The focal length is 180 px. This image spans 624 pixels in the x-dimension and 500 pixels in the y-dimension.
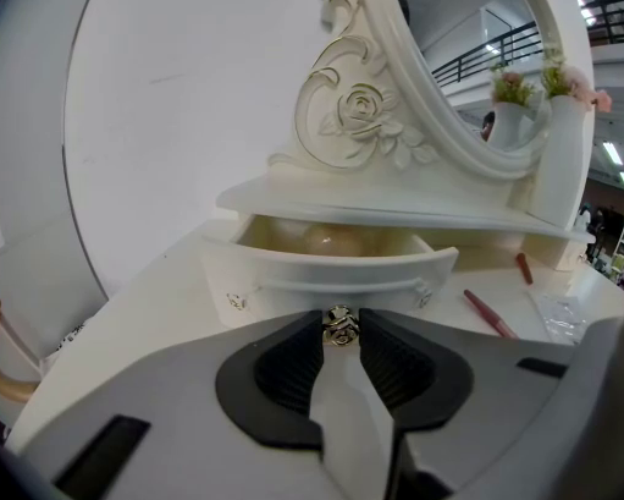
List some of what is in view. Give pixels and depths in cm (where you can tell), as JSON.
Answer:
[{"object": "drawer", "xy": [332, 267], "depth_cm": 10.0}, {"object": "knob", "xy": [340, 324], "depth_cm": 10.9}, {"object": "vase", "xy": [557, 161]}]

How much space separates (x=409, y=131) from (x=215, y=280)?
28.0 cm

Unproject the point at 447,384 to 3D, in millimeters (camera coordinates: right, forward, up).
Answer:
(38, 40, -42)

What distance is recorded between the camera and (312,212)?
0.124 metres

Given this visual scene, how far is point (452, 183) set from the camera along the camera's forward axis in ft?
0.746

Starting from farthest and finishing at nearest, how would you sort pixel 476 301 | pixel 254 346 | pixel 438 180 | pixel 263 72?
pixel 438 180
pixel 263 72
pixel 476 301
pixel 254 346

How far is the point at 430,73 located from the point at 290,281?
0.295 metres

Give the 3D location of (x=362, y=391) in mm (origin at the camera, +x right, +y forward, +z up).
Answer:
(28, 102, -92)

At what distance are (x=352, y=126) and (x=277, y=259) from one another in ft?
0.636

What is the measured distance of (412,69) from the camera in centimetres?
14.4

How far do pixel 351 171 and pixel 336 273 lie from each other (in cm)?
17.7

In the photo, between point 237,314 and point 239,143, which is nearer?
point 237,314

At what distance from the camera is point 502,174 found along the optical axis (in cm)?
19.5

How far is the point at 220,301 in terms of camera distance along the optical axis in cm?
12.8

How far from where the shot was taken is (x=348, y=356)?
0.441 feet

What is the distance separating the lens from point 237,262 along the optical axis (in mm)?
108

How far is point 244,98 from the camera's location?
0.197 metres
